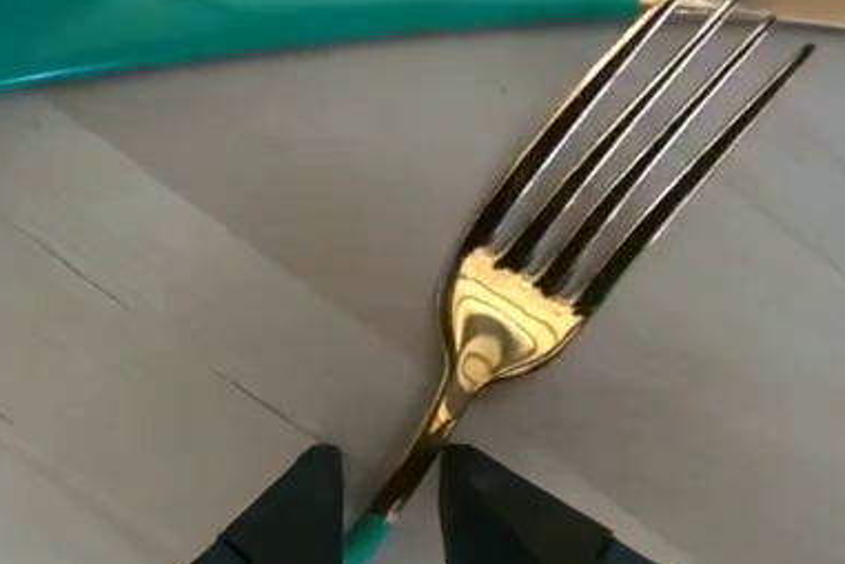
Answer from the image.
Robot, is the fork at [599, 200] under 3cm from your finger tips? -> no
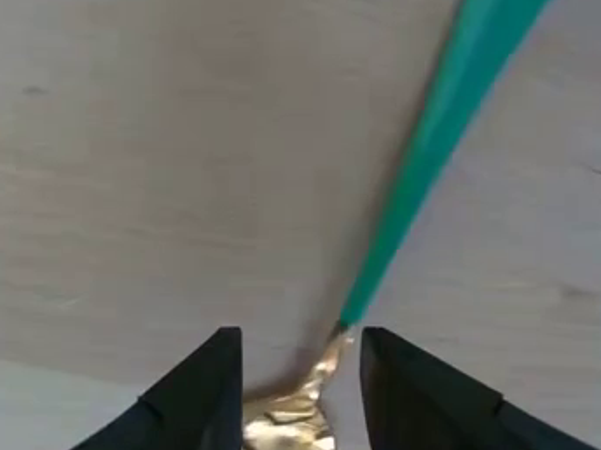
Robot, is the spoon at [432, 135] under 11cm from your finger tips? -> yes
